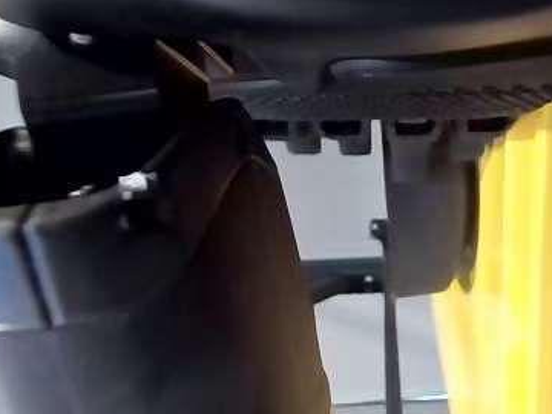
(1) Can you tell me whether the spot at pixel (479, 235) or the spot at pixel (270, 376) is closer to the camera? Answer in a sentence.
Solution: Measured from the camera, the closer of the spot at pixel (479, 235) and the spot at pixel (270, 376) is the spot at pixel (270, 376).
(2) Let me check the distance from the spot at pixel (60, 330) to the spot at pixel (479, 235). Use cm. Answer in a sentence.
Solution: Measured in 3D, the distance from the spot at pixel (60, 330) to the spot at pixel (479, 235) is 16.0 cm.
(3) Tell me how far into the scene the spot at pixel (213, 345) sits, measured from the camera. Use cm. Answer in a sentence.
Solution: Along the camera's viewing axis, the spot at pixel (213, 345) is 5.8 cm out.
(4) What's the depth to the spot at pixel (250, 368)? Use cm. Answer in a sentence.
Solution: The camera's distance to the spot at pixel (250, 368) comes out to 6.3 cm.
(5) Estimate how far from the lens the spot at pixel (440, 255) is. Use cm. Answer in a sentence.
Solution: The camera's distance to the spot at pixel (440, 255) comes out to 19.5 cm.
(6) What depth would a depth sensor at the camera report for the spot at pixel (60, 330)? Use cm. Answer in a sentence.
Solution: The image puts the spot at pixel (60, 330) at a depth of 4.9 cm.
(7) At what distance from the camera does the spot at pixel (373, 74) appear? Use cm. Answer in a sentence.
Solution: The spot at pixel (373, 74) is at a depth of 6.6 cm.
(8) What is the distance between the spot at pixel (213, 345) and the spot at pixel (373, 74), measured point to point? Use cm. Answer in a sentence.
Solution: The spot at pixel (213, 345) and the spot at pixel (373, 74) sit about 4.3 cm from each other.
